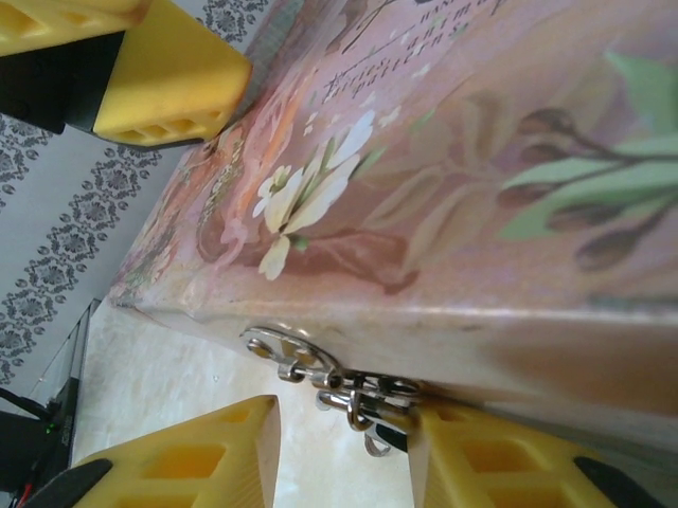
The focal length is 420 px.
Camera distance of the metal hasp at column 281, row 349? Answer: Around 0.080 m.
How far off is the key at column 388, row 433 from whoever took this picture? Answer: Around 0.093 m.
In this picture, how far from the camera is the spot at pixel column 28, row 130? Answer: Around 0.571 m.
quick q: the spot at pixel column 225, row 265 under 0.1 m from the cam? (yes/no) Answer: Yes.
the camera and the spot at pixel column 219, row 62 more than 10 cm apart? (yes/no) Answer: Yes.
